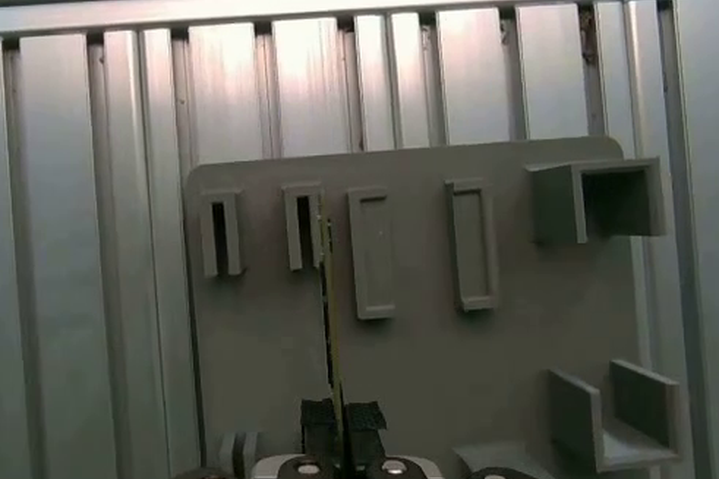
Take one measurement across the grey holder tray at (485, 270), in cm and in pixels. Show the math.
True size ≈ 20.6 cm
Edge pixels: (198, 357), (635, 325)
Size in pixels = √((635 − 198)² + (357 − 325)²) = 438 px
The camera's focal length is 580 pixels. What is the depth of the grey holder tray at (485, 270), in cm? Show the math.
Distance = focal length × true size ÷ size in pixels = 580 × 20.6 ÷ 438 = 27.3 cm
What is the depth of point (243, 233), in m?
0.265
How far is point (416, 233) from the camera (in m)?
0.268
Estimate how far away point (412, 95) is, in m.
0.279
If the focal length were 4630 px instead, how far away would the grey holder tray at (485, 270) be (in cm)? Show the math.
Distance = focal length × true size ÷ size in pixels = 4630 × 20.6 ÷ 438 = 217.8 cm
